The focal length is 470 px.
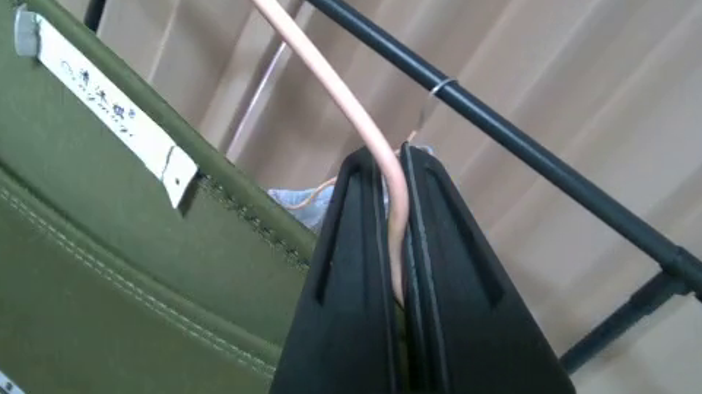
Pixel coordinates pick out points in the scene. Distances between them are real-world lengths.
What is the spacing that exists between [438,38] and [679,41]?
28.8cm

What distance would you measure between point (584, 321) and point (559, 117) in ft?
1.13

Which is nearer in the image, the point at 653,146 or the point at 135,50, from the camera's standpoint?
the point at 653,146

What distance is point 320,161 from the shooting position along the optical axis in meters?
0.81

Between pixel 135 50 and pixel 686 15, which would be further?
pixel 135 50

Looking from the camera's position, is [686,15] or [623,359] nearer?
[686,15]

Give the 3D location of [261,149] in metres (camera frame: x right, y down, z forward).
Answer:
(-0.155, -0.083, 0.825)

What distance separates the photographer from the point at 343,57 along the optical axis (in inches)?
27.80

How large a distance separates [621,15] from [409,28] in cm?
26.3

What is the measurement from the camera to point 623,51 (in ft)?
1.88

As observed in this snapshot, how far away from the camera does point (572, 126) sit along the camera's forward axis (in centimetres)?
63.1

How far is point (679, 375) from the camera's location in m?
0.73

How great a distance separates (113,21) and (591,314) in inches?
37.61

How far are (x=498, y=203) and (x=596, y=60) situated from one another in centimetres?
24.3

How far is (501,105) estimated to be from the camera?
0.66m

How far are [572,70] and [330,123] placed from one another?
36.4 cm

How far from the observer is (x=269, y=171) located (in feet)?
2.80

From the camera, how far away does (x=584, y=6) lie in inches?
22.48

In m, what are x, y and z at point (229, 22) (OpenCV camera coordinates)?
(-0.193, -0.277, 0.744)

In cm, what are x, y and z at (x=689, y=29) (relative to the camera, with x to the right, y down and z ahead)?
(39.8, -19.7, 54.3)

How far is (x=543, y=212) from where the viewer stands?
2.308 ft
